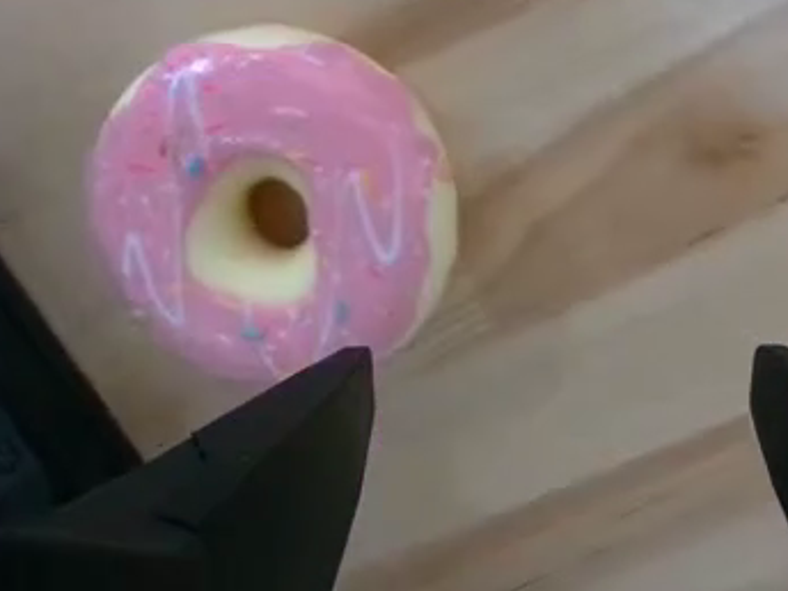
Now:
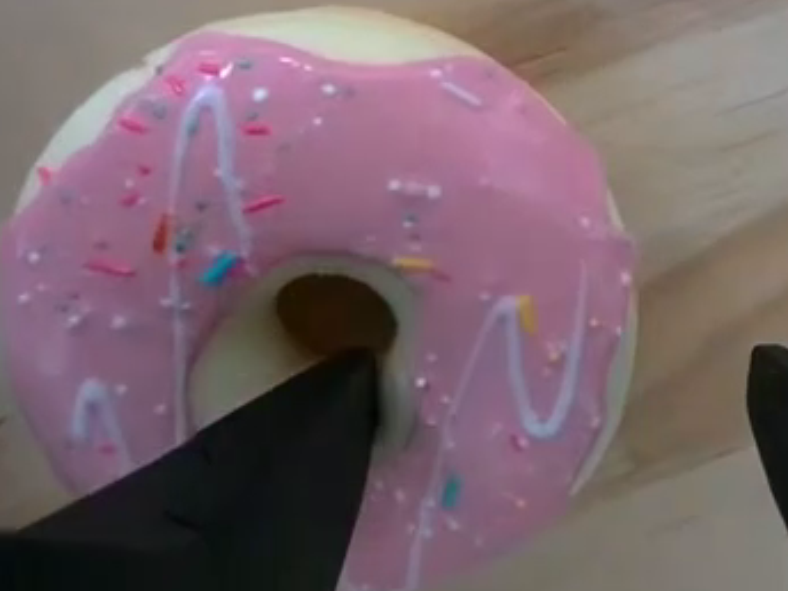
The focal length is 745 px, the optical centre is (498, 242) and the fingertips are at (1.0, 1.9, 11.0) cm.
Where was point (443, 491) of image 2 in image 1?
[336, 309]
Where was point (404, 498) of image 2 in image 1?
[313, 312]
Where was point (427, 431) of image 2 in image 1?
[323, 268]
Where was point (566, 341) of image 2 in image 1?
[392, 199]
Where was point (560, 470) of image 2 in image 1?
[404, 288]
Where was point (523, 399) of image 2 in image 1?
[373, 238]
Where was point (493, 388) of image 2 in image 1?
[356, 233]
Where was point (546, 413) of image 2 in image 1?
[388, 247]
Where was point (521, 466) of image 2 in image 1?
[380, 286]
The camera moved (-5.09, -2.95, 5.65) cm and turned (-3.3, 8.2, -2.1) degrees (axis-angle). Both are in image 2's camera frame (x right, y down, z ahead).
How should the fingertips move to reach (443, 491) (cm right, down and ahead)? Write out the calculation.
In image 1: (336, 309)
Lens distortion: small
Corrected for the turn = (336, 309) rotated by (3.3, -8.2, 2.1) degrees = (219, 260)
Parallax in y = 260 - 491 = -231 px
Pixels from centre = 260 - 242 = 18 px
Depth = (focal length × move down - pixels from centre × move ahead) / parallax = (745 × (-2.95) - 18 × 5.65) / (-231) = (-2197.75 - 101.7) / (-231) = -2299.45 / (-231) = 10.0 cm
Right of the camera = (x - centre x) × depth / focal length = (443 - 498) × 10.0 / 745 = -0.7 cm
Down from the camera = (y - centre y) × depth / focal length = (491 - 242) × 10.0 / 745 = 3.3 cm
From the fingertips = (right, down, depth) - fingertips = (-0.7, 3.3, 10.0) - (1.0, 1.9, 11.0) = (-1.7, 1.4, -1.0) cm
Between the fingers? maybe
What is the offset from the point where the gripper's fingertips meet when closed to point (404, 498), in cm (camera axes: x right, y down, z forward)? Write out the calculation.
In image 1: (313, 312)
Lens distortion: small
Corrected for the turn = (313, 312) rotated by (3.3, -8.2, 2.1) degrees = (194, 262)
Parallax in y = 262 - 498 = -236 px
Pixels from centre = 262 - 242 = 20 px
Depth = (focal length × move down - pixels from centre × move ahead) / parallax = (745 × (-2.95) - 20 × 5.65) / (-236) = (-2197.75 - 113) / (-236) = -2310.75 / (-236) = 9.8 cm
Right of the camera = (x - centre x) × depth / focal length = (404 - 498) × 9.8 / 745 = -1.2 cm
Down from the camera = (y - centre y) × depth / focal length = (498 - 242) × 9.8 / 745 = 3.4 cm
From the fingertips = (right, down, depth) - fingertips = (-1.2, 3.4, 9.8) - (1.0, 1.9, 11.0) = (-2.2, 1.5, -1.2) cm
Between the fingers? maybe
